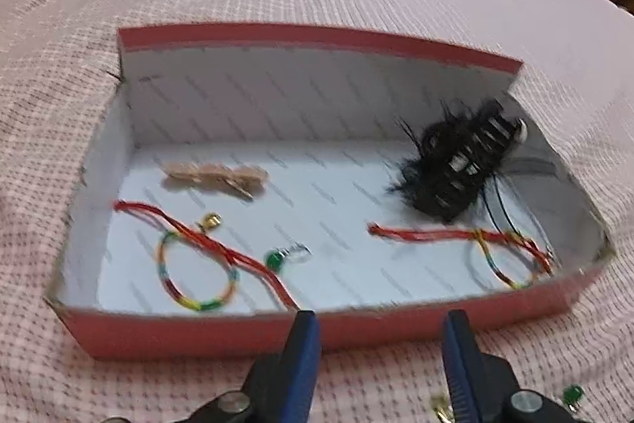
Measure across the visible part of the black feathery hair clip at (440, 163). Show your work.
Actual size ≈ 8.3 cm
Edges: (409, 206), (489, 99)
Size in pixels = sqrt((489 - 409)^2 + (206 - 99)^2) = 134 px
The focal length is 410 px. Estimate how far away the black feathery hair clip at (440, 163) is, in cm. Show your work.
Distance = focal length * actual size / size in pixels = 410 * 8.3 / 134 = 25.4 cm
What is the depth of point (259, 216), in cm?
22.9
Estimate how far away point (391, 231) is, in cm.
24.0
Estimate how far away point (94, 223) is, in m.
0.174
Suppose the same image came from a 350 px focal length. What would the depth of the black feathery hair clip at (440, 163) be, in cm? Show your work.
Distance = focal length * actual size / size in pixels = 350 * 8.3 / 134 = 21.7 cm
